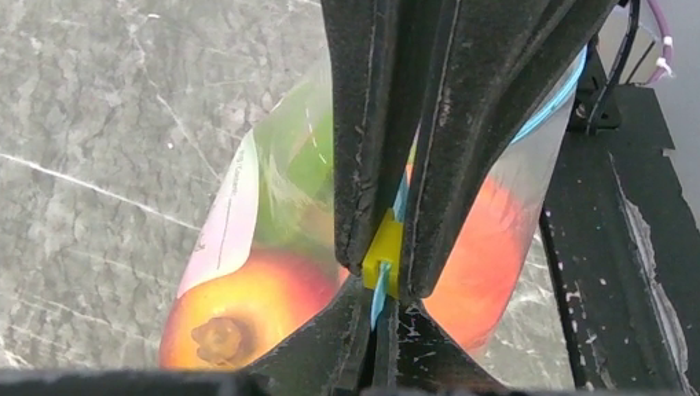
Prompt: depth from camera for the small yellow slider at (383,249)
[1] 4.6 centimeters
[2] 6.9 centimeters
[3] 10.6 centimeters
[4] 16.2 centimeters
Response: 3

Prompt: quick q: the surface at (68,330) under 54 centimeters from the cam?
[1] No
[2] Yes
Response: 2

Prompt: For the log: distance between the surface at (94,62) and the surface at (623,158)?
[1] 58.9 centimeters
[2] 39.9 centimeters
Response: 2

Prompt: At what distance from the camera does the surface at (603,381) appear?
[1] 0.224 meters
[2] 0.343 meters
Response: 2

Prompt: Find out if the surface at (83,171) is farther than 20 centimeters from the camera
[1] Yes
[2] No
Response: 1

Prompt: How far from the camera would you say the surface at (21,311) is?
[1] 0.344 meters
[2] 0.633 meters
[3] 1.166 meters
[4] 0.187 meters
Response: 1

